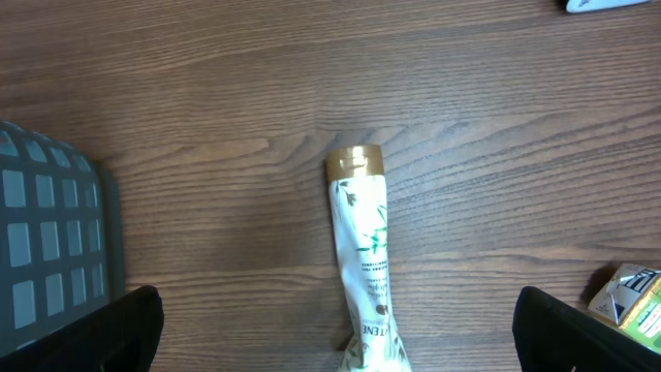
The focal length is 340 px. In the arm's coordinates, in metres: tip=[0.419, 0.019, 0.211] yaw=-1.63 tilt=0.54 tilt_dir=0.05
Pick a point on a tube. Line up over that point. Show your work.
Tube: at (362, 259)
Where the gripper would land: (344, 247)
Error right in the image ~ 0.014 m
Error up in the image ~ -0.008 m
Image right, in the arm's axes = (cos(yaw), sin(yaw)) = (cos(-1.63), sin(-1.63)) = (-0.059, -0.998)
Image up, in the arm's axes = (-sin(yaw), cos(yaw)) = (0.998, -0.059)
Move = error right * image right + error up * image up = 0.014 * (-0.059, -0.998) + (-0.008) * (0.998, -0.059) = (-0.009, -0.013) m
Goal = tip + move = (0.419, 0.019) + (-0.009, -0.013) = (0.410, 0.006) m
Length of the move = sqrt((-0.009)**2 + (-0.013)**2) = 0.016 m
Lined up already (within 0.02 m)? 0.016 < 0.02, so yes
